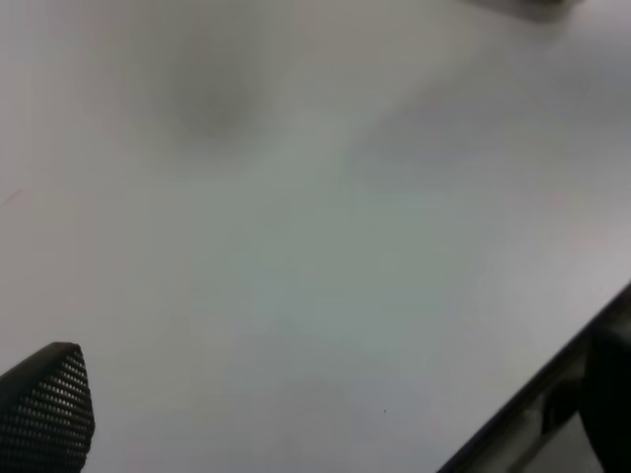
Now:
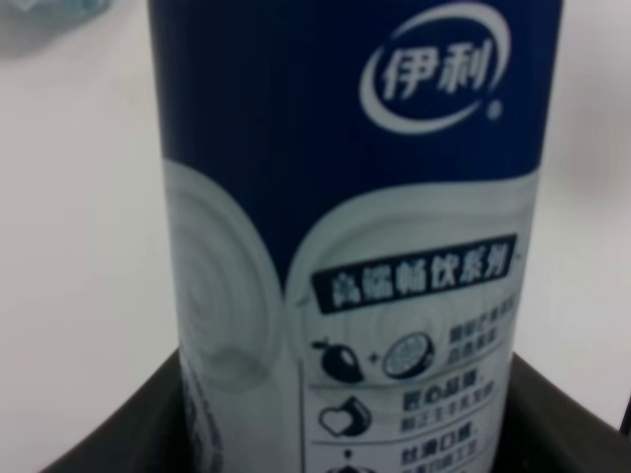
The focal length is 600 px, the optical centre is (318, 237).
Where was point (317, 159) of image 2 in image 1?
out of view
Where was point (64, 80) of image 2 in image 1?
out of view
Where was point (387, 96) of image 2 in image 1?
out of view
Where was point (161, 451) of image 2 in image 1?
on the gripper
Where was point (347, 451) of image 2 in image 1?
out of view
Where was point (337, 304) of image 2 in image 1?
out of view
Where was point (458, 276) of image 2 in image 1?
out of view
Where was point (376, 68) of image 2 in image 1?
out of view
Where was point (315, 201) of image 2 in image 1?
out of view
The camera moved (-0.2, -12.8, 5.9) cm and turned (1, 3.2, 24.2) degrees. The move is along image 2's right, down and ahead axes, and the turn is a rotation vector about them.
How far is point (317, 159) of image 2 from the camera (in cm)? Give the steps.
Same point in image 1: out of view, so can't triangulate
Estimated depth ≈ 6.5 cm
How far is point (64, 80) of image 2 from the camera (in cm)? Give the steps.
Same point in image 1: out of view, so can't triangulate
Estimated depth ≈ 39.8 cm
